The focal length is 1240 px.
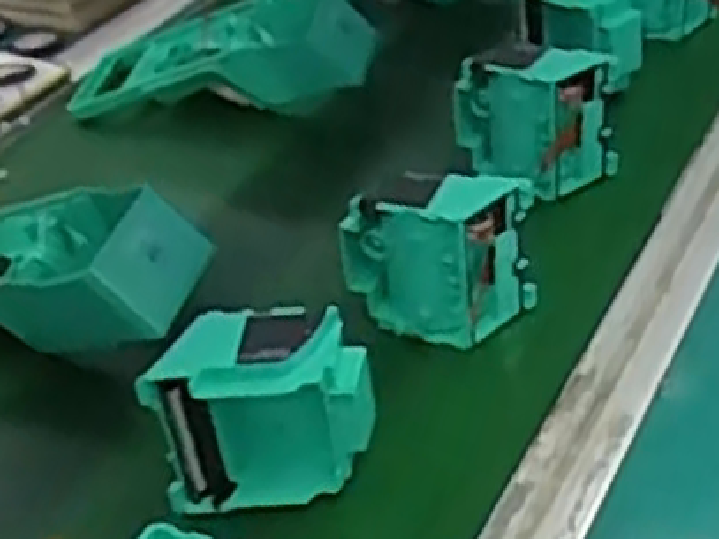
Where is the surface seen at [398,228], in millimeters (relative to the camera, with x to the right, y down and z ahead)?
(17, -18, 551)

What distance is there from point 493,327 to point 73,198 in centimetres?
22.1

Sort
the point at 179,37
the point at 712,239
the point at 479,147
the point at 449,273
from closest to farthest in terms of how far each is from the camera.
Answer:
the point at 449,273 < the point at 712,239 < the point at 479,147 < the point at 179,37

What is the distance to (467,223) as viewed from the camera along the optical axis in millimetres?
540

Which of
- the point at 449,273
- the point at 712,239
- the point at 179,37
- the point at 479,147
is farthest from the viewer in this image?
the point at 179,37

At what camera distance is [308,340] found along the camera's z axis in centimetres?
47.4

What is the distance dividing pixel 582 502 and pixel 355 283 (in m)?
0.16

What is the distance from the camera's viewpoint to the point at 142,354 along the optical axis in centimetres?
58.0

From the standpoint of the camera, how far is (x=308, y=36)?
0.76m

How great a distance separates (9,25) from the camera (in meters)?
0.92

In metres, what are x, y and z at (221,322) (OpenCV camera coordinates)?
(-0.053, 0.021, 0.489)

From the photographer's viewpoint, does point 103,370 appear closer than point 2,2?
Yes

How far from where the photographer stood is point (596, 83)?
2.093ft

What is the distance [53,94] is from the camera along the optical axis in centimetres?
80.6

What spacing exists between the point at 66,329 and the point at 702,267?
0.998 ft

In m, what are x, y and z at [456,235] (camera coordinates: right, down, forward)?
(0.042, -0.015, 0.540)

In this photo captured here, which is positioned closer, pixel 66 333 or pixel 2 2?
pixel 66 333

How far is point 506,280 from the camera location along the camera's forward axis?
0.57 meters

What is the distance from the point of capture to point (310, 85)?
2.467ft

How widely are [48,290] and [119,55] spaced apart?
1.000 feet

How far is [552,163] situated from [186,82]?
24.4 cm

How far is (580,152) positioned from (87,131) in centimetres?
31.3

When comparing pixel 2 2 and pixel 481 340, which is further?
pixel 2 2
